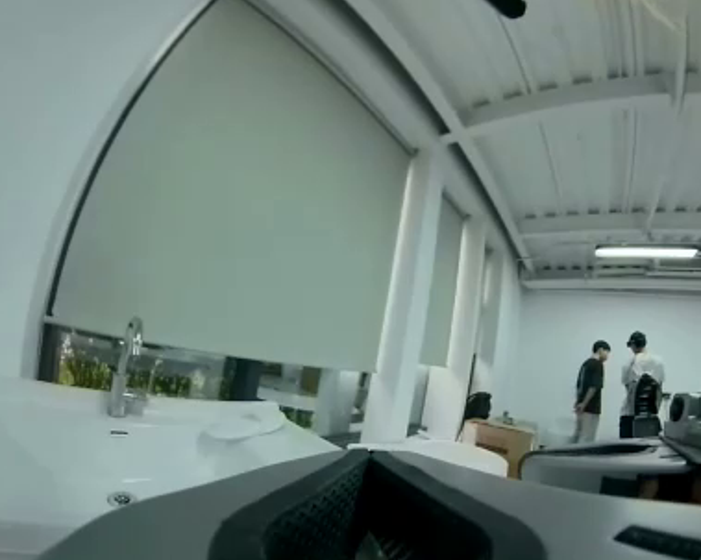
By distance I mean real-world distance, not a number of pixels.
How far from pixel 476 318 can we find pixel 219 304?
2090 mm

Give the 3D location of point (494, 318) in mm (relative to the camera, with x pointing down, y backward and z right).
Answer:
(414, -2914, 1635)

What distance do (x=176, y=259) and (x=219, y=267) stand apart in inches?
6.10

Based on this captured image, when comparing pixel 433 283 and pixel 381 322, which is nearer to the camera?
pixel 381 322

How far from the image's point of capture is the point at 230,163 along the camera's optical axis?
3.342ft

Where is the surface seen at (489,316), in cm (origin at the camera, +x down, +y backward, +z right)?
(39.8, -295.4, 158.3)

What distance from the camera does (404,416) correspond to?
5.075 ft

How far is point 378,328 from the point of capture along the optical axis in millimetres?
1636

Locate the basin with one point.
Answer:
(12, 446)

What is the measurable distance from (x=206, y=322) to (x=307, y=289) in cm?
47.8

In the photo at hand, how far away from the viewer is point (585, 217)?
246.4 centimetres

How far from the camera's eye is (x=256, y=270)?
108.9 cm

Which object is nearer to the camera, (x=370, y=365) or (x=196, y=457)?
(x=196, y=457)

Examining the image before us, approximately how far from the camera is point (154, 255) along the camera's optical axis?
32.30 inches

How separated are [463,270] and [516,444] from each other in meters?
1.557

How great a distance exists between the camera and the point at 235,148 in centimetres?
103.5

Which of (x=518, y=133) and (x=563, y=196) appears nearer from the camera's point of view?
(x=518, y=133)

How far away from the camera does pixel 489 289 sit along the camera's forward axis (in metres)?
3.051
